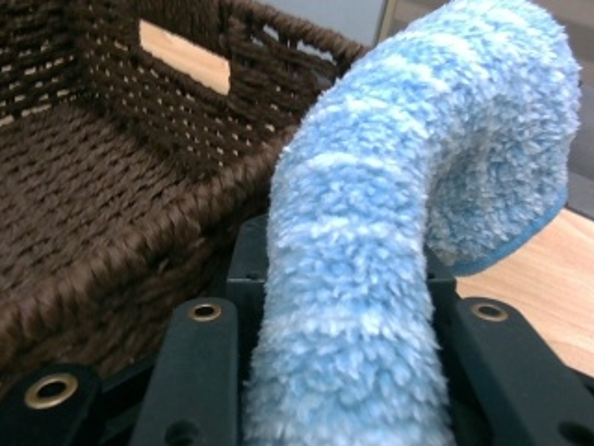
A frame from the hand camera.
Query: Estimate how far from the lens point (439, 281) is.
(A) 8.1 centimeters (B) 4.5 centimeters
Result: A
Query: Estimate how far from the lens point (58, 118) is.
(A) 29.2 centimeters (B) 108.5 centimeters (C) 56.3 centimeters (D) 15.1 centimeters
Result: A
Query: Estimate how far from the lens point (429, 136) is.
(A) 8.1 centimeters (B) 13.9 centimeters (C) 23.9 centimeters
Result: A
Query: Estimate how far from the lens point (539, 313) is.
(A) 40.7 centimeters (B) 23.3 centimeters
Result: B
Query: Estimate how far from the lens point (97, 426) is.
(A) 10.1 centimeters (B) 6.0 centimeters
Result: B
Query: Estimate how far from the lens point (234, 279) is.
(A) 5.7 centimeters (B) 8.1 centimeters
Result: B
